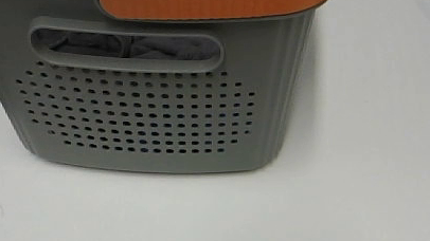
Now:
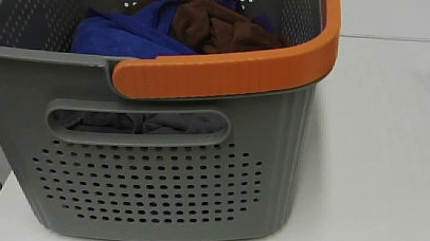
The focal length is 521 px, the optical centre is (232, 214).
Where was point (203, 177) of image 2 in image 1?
[194, 106]
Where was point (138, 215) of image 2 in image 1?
[126, 143]
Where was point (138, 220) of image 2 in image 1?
[126, 149]
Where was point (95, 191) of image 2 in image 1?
[82, 117]
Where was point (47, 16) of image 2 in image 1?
out of view
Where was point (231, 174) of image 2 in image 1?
[222, 105]
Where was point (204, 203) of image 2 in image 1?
[194, 134]
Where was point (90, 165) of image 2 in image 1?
[76, 89]
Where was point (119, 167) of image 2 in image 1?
[106, 93]
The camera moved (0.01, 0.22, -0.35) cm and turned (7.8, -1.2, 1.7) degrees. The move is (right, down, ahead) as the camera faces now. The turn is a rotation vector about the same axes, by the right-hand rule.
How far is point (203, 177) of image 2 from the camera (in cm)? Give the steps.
In image 1: (194, 106)
Lens distortion: small
With the camera's turn undone = (194, 106) rotated by (-7.8, 1.2, -1.7) degrees = (203, 179)
Parallax in y = 179 - 177 = 2 px, too small to triangulate
Estimated depth: about 39.1 cm
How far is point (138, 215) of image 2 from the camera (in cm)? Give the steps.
In image 1: (126, 143)
Lens distortion: small
With the camera's turn undone = (126, 143) rotated by (-7.8, 1.2, -1.7) degrees = (137, 217)
Parallax in y = 217 - 215 = 2 px, too small to triangulate
Estimated depth: about 42.1 cm
